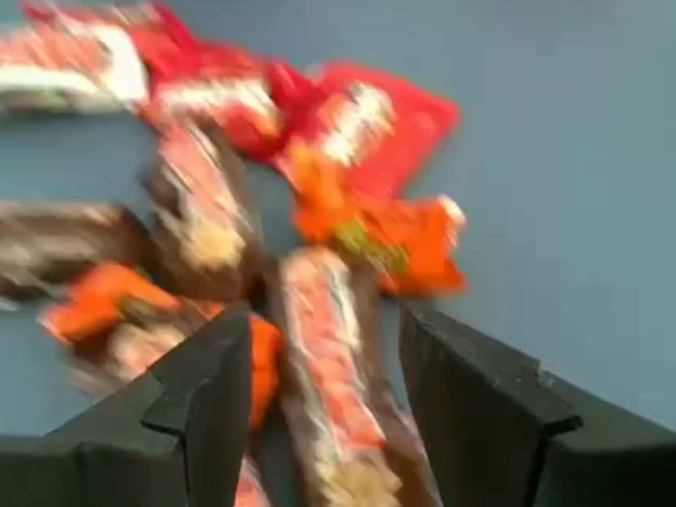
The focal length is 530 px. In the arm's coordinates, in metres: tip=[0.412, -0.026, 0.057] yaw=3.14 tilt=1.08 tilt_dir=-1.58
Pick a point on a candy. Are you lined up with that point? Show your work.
Candy: pixel (314, 329)
Where the gripper would land, going straight down: (316, 410)
Offset right in the picture: about 0.000 m
Offset up in the picture: about 0.022 m
Picture right, in the arm's axes = (cos(yaw), sin(yaw)) = (cos(3.14), sin(3.14)) = (-1.000, 0.002)
Picture up, in the arm's axes = (-sin(yaw), cos(yaw)) = (-0.002, -1.000)
Move = offset right * picture right + offset up * picture up = 0.000 * (-1.000, 0.002) + 0.022 * (-0.002, -1.000) = (0.000, -0.022) m
New position = tip + move = (0.412, -0.026) + (0.000, -0.022) = (0.412, -0.048) m
Length of the move = sqrt(0.000^2 + (-0.022)^2) = 0.022 m
Lined up (within 0.02 m)? 0.022 >= 0.02, so no
